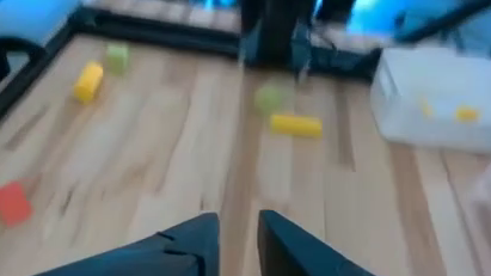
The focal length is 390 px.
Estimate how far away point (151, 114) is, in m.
0.569
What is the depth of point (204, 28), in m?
0.721
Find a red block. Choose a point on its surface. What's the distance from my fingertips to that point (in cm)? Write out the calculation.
Where the fingertips would meet: pixel (238, 229), depth ≈ 11.0 cm
Red block: pixel (8, 197), depth ≈ 42.8 cm
Ahead = object depth - fingertip depth = 42.8 - 11.0 = 31.8 cm
Right of the fingertips ≈ -22.4 cm
Down from the fingertips ≈ 2.1 cm
Total distance = √(ahead² + right² + down²) = √(31.8² + (-22.4)² + 2.1²) = 39.0 cm
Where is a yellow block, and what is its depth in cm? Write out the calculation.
Pixel: (295, 126)
Opposite edges: (271, 123), (322, 128)
Apparent span = √((322 - 271)² + (128 - 123)²) = 51 px
Physical span ≈ 7.3 cm
Depth = focal length · physical span / apparent span = 390 · 7.3 / 51 = 55.8 cm
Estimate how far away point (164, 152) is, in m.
0.516
